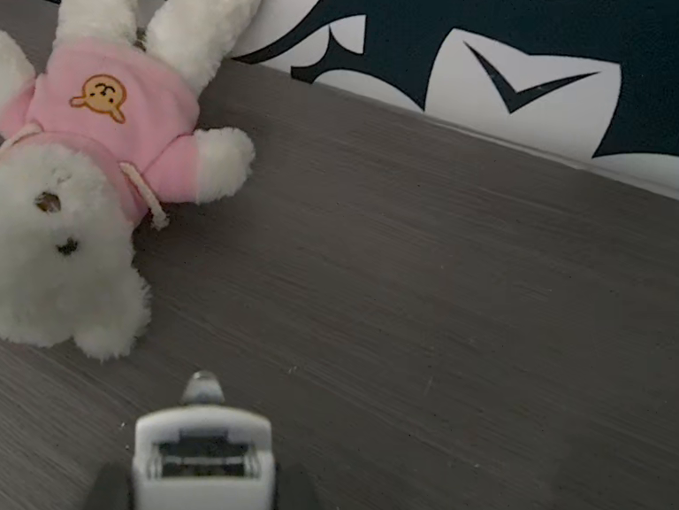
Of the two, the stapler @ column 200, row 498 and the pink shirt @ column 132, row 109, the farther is the pink shirt.
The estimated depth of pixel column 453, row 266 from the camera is 428 millimetres.
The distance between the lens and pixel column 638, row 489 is 373 millimetres.
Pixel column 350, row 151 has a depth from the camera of 468 millimetres.
